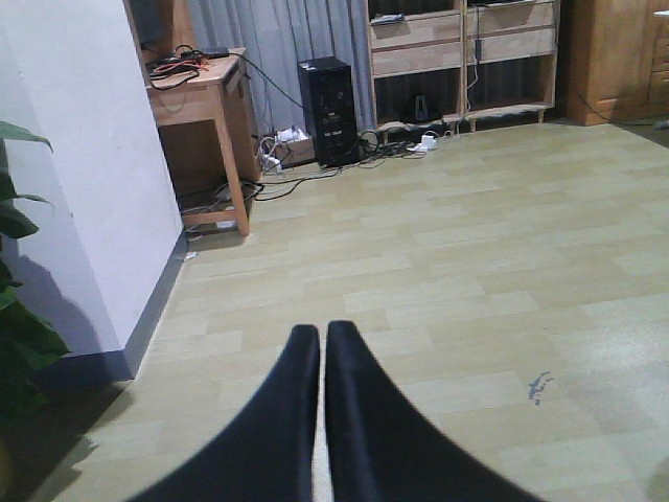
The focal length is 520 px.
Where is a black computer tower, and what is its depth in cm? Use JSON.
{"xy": [328, 111], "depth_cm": 303.6}
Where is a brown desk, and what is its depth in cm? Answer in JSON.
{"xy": [204, 94], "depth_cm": 217.6}
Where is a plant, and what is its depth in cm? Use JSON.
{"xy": [16, 314], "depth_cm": 101.9}
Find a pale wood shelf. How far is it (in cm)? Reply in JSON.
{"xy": [460, 47], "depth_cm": 322.5}
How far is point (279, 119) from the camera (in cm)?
365.6
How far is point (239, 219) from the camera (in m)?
2.40
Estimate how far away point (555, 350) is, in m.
1.46
